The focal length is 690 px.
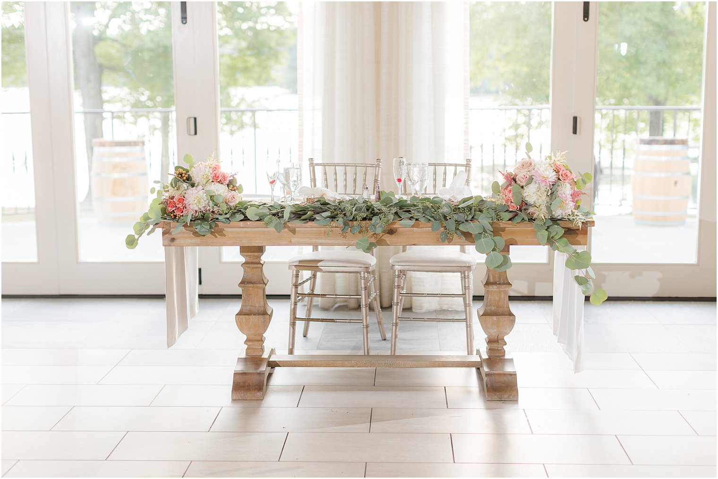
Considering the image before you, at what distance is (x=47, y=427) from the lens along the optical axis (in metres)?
2.44

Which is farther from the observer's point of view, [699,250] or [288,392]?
[699,250]

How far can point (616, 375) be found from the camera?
9.54ft

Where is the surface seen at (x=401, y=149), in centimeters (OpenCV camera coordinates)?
(24, -50, 386)

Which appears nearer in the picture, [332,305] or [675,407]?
[675,407]

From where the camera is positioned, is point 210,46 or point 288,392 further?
point 210,46

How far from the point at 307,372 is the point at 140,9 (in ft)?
7.92

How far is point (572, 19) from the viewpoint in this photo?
3.93 m

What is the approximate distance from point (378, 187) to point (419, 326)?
0.83 metres

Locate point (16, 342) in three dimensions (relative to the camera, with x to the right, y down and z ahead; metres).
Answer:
(-1.68, 0.51, 3.39)

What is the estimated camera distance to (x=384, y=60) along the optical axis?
3850 mm

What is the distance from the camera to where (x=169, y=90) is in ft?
13.4

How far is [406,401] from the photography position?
2639 mm

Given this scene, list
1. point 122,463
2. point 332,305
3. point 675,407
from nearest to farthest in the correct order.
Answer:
point 122,463 → point 675,407 → point 332,305

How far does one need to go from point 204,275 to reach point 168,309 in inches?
60.6

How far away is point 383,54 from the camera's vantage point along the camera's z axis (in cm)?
385

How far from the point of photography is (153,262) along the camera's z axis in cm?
425

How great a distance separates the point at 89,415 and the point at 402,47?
96.4 inches

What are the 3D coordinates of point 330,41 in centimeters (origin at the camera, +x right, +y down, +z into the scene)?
(-15, -109, 381)

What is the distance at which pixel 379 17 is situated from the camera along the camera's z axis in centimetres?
386

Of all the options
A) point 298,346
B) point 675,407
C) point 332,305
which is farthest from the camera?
point 332,305

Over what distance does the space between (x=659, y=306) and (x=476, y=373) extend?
1.66 meters

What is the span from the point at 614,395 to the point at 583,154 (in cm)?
177
